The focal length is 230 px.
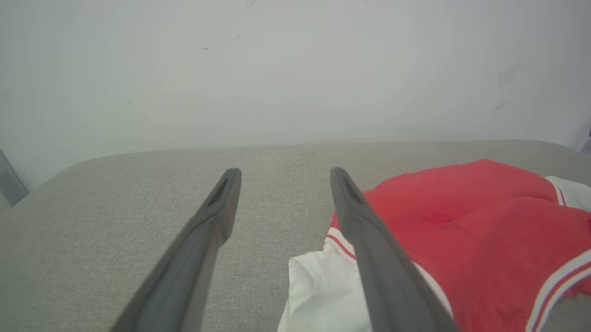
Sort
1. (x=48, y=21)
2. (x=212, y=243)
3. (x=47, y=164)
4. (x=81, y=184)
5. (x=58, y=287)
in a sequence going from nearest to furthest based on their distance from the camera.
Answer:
(x=212, y=243) < (x=58, y=287) < (x=81, y=184) < (x=48, y=21) < (x=47, y=164)

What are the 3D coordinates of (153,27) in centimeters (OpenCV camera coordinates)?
(-30.4, -28.6, 47.8)

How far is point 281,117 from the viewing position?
616mm

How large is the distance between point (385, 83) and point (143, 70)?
601 millimetres

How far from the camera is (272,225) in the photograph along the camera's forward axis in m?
0.254

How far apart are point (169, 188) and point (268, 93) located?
1.170 ft

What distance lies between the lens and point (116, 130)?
1.911 feet

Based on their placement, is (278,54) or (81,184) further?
(278,54)

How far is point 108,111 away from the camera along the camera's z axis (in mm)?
556

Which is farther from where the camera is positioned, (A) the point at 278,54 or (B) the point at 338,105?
(B) the point at 338,105

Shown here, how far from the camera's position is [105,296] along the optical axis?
7.29 inches

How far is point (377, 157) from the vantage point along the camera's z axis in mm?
395

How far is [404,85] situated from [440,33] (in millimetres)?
145

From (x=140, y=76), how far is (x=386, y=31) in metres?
0.595

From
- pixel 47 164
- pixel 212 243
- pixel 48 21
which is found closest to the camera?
pixel 212 243

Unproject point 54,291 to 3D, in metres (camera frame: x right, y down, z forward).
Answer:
(-0.214, 0.119, 0.187)

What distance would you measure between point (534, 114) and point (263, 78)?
0.887m

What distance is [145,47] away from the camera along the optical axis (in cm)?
49.5

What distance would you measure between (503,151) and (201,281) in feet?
1.914

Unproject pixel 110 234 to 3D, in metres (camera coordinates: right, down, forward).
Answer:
(-0.203, 0.083, 0.242)

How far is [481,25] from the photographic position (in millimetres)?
550

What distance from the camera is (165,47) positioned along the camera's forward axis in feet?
1.640
